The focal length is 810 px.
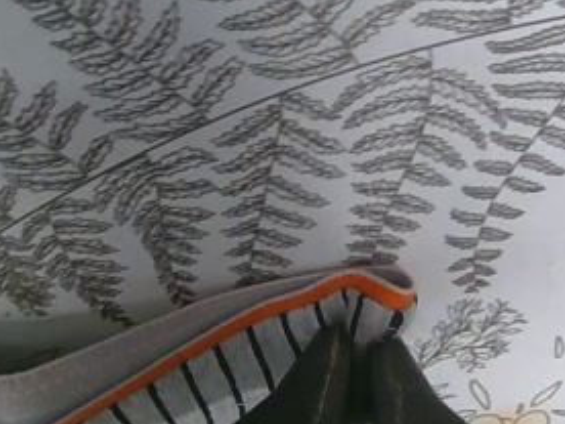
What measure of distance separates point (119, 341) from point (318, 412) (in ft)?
0.17

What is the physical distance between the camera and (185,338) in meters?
0.15

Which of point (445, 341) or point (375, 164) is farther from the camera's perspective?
point (445, 341)

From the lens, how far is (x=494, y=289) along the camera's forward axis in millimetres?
148

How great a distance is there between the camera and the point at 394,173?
0.13 m

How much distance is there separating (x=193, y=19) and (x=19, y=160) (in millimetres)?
36

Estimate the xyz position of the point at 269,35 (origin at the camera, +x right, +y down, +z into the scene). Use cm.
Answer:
(-0.2, -2.6, 12.1)

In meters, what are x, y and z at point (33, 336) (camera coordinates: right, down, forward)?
(-0.044, 0.022, 0.147)

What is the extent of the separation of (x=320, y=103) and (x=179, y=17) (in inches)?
0.98

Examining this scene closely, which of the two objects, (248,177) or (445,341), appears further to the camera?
(445,341)

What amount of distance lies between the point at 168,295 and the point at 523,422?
0.08 m

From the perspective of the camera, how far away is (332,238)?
0.14 meters

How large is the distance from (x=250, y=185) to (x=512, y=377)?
7.0 cm

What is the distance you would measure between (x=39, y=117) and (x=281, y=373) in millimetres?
63

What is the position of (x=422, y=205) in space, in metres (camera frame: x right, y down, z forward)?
(0.024, -0.001, 0.138)

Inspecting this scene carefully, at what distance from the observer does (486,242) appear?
0.469ft

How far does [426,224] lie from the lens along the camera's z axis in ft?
0.46

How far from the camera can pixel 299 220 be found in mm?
138

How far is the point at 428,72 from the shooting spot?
0.412ft

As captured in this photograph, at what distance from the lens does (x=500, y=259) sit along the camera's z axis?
145mm
